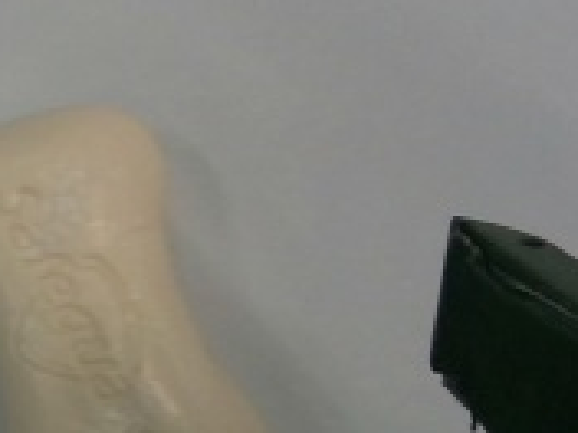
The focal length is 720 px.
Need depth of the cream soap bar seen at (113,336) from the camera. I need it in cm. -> The camera sees the cream soap bar seen at (113,336) at a depth of 12.7 cm.
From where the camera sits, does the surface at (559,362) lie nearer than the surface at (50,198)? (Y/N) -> Y
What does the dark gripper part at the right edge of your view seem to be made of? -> Probably black plastic
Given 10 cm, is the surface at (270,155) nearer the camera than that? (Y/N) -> N
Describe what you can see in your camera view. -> A smooth cream-coloured object with a curved outline, which looks like a bar of soap, is on the left and runs out of the frame. A black part that is probably my gripper shows at the lower right. Behind them is a plain grey surface.
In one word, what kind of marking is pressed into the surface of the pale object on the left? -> Lettering
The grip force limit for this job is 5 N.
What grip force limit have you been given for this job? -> 5 N
